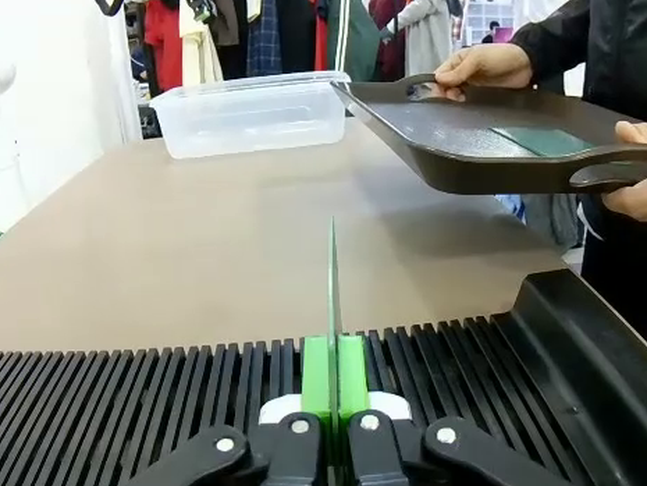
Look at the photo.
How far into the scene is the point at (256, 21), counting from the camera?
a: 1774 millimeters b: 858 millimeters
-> a
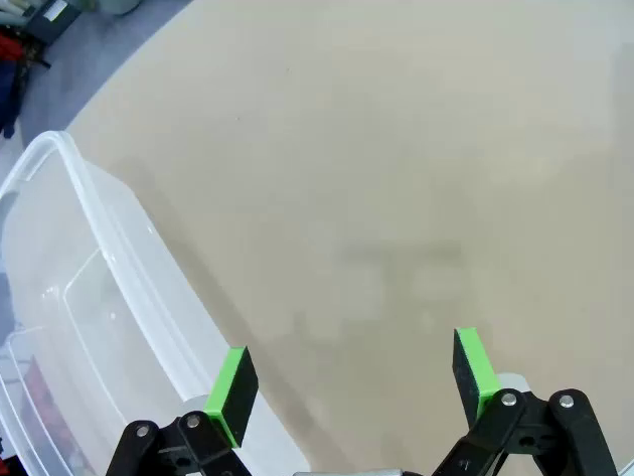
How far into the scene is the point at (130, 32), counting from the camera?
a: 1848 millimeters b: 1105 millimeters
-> b
